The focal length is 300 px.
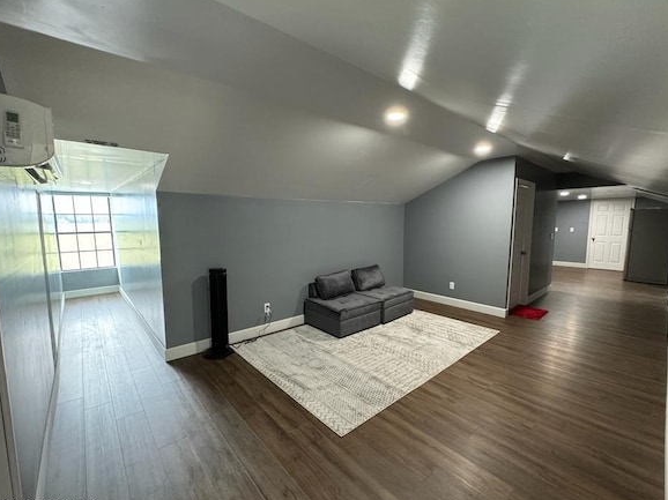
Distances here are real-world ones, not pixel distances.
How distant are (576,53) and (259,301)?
12.1 feet

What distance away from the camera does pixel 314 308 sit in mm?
4134

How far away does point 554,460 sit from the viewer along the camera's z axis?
6.13 feet

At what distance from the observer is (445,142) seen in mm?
3404

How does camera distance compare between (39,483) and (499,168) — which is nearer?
(39,483)

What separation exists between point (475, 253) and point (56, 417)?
5244 millimetres

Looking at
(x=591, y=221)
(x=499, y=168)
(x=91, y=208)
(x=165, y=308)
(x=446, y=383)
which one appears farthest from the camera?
(x=591, y=221)

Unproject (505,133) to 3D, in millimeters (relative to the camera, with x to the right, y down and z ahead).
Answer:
(1453, -983, 2499)

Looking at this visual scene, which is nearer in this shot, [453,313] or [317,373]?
[317,373]

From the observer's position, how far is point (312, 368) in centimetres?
302

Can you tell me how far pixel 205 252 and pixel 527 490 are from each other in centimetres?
343

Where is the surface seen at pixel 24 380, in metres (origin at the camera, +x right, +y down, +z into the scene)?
(-1.57, 0.67, 1.53)

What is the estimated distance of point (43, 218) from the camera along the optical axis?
3148mm

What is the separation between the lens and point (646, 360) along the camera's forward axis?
10.3ft

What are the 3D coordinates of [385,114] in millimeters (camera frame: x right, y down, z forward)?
(434, -1126, 2490)

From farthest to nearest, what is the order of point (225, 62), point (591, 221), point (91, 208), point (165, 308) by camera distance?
1. point (591, 221)
2. point (91, 208)
3. point (165, 308)
4. point (225, 62)

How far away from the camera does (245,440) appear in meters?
2.06

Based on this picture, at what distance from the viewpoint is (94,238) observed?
647cm

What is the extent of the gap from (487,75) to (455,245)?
4213 millimetres

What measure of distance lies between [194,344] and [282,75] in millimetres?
2958

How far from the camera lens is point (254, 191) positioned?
11.8ft

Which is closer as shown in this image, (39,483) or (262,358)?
(39,483)

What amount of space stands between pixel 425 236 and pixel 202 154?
4009 mm
